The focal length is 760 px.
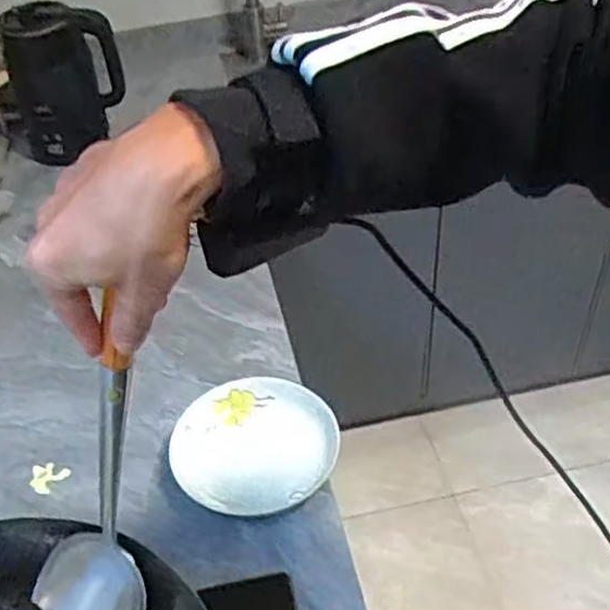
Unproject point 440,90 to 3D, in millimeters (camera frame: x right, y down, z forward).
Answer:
(64, -101, 366)

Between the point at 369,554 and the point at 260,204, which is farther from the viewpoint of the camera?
the point at 369,554

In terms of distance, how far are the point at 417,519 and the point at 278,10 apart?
0.997 m

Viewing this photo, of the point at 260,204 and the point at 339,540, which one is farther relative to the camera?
the point at 339,540

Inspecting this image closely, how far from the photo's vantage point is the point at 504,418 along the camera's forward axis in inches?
65.99

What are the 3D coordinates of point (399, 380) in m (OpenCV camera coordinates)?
(0.205, 0.167, 1.647)

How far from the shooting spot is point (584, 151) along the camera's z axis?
383 mm

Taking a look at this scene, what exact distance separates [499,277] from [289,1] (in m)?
0.701

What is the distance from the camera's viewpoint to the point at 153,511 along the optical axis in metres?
0.789

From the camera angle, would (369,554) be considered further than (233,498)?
Yes

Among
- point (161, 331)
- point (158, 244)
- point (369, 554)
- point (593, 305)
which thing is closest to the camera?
point (158, 244)

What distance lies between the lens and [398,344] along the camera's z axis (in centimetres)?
156.9

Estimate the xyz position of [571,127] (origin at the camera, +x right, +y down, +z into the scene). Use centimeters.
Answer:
(12.8, -8.5, 37.5)

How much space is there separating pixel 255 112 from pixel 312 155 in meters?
0.033

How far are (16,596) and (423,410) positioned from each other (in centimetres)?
120.0

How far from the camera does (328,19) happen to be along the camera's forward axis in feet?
4.613

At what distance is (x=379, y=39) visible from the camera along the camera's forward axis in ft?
1.173

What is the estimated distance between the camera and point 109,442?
0.509 metres

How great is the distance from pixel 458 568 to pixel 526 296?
0.600 metres

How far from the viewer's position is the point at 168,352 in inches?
37.48

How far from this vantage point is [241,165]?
1.157 feet

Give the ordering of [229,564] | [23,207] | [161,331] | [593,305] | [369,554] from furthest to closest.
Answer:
[593,305] → [369,554] → [23,207] → [161,331] → [229,564]

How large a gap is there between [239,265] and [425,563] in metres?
1.197
